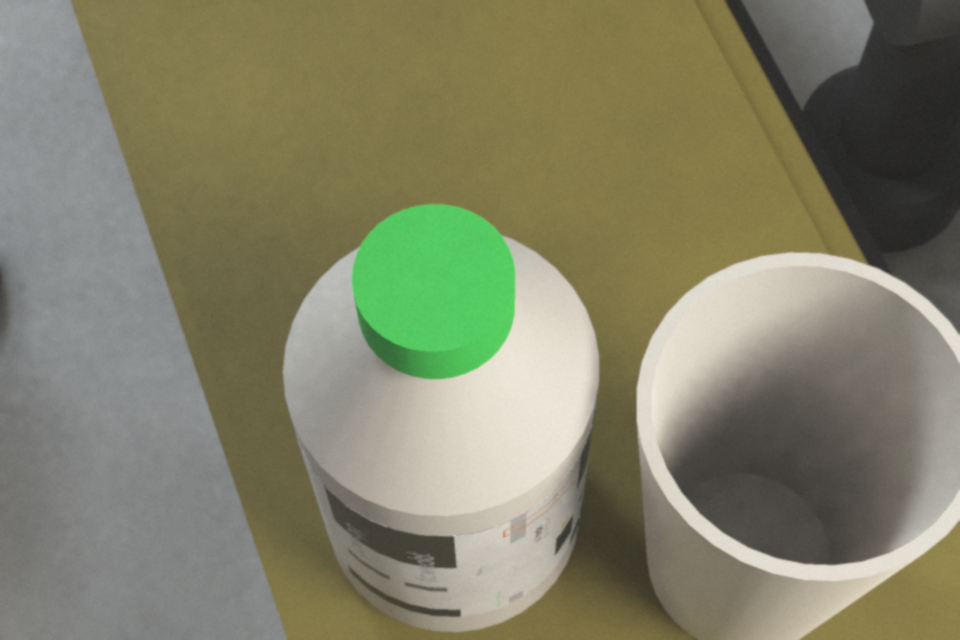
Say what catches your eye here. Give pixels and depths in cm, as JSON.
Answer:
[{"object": "cup", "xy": [794, 443], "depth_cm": 40.0}]

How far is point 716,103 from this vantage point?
471 millimetres

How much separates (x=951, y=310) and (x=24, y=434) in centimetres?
35.1

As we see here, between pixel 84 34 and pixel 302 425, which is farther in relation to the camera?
pixel 84 34

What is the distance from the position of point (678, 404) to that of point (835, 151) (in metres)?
0.274

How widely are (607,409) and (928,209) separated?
0.226 metres

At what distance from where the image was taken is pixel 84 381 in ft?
2.017

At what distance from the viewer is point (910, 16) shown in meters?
0.500

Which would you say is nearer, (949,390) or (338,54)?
(949,390)

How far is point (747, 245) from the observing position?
0.452 metres

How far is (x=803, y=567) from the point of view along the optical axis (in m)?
0.309

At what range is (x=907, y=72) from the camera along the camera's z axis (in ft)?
1.796

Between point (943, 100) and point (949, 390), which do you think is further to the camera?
point (943, 100)

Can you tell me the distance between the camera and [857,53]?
671 mm

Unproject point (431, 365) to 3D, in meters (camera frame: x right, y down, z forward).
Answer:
(-0.009, 0.008, 0.299)

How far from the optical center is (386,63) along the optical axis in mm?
478

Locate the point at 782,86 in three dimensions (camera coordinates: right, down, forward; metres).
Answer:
(0.104, -0.080, 0.563)
